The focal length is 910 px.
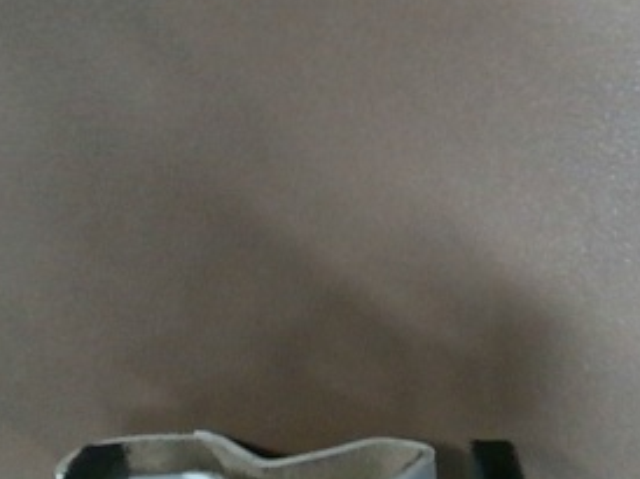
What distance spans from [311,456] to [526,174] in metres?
0.062

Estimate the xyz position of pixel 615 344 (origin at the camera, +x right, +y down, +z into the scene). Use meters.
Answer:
(0.052, 0.018, 0.158)

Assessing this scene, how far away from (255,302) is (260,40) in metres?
0.047

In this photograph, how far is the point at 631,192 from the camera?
0.151 m

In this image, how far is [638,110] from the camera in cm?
14.7

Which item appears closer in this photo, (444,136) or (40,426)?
(444,136)

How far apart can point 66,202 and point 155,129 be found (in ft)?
0.071

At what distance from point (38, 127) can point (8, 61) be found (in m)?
0.013

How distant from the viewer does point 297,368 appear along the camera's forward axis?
167mm

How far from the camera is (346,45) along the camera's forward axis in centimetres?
15.1

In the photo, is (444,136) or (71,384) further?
(71,384)

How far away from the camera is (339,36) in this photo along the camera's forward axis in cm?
15.1

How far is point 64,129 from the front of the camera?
162 mm

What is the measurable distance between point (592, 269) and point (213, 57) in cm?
7.5

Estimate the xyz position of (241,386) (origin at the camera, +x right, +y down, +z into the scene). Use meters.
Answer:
(-0.014, 0.027, 0.170)

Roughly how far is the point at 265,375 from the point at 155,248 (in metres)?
0.030

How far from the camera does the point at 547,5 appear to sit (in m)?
0.145

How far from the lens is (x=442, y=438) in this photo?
0.167 meters

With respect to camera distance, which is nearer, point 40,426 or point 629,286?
point 629,286

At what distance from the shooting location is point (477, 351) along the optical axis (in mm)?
162

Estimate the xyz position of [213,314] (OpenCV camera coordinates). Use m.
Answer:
(-0.019, 0.013, 0.167)
